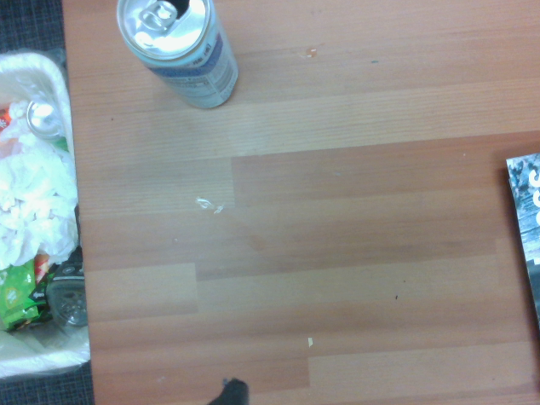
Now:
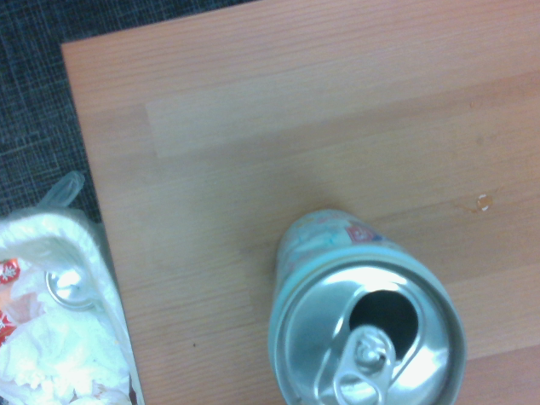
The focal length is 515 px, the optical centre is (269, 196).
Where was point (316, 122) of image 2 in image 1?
out of view
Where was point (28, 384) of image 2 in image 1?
[0, 206]
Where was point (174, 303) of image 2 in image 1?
[103, 90]
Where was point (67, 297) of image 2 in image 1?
[39, 126]
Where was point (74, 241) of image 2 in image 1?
[49, 73]
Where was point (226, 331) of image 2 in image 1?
[134, 113]
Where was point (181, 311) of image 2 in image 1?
[107, 96]
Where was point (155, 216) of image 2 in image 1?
[99, 31]
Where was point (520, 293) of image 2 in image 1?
[328, 115]
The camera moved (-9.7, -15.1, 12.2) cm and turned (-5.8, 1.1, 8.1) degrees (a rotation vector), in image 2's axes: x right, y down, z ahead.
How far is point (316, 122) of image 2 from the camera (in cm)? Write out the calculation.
Match in image 1: out of view, so can't triangulate
Estimated depth ~ 24.5 cm
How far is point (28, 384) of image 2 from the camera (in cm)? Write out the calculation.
Match in image 1: (0, 206)
Lens distortion: small
Without the rotation = (0, 206) rotated by (5.8, -1.1, -8.1) degrees = (-12, 193)
Disparity in y = 193 - 384 = -191 px
Pixels from centre = 193 - 196 = -3 px
Depth = (focal length * move down - pixels from centre * move ahead) / disparity = (515 * (-15.1) - (-3) * 12.2) / (-191) = (-7776.5 - (-36.6)) / (-191) = -7739.9 / (-191) = 40.5 cm
